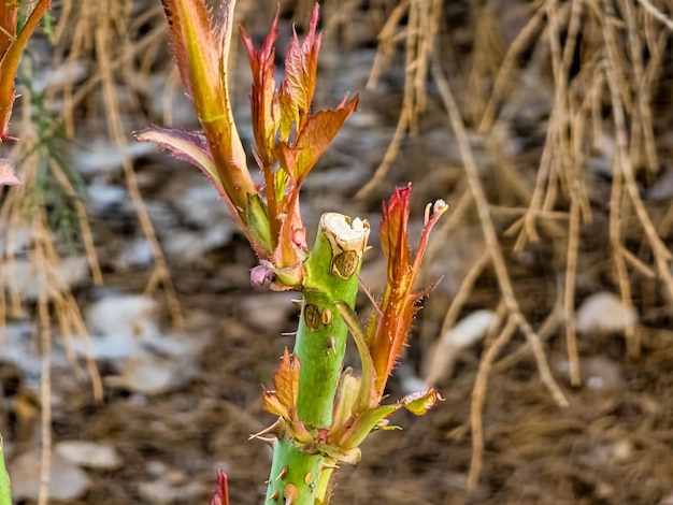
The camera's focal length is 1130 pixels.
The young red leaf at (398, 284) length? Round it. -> Around 0.05 m.
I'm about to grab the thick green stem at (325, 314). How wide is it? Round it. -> Around 0.01 m.
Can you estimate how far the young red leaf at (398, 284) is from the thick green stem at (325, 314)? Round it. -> Around 0.02 m.
